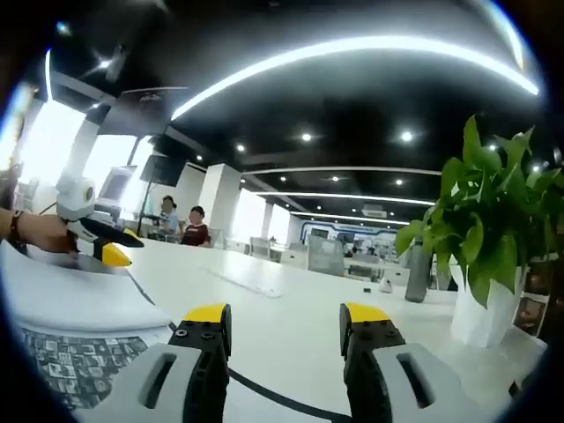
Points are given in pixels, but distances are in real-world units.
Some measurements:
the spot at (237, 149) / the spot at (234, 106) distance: 132 cm
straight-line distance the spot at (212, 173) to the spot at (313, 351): 493 cm
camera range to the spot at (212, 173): 451 cm
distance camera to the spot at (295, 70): 182 cm
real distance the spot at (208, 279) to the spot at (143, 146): 481 cm
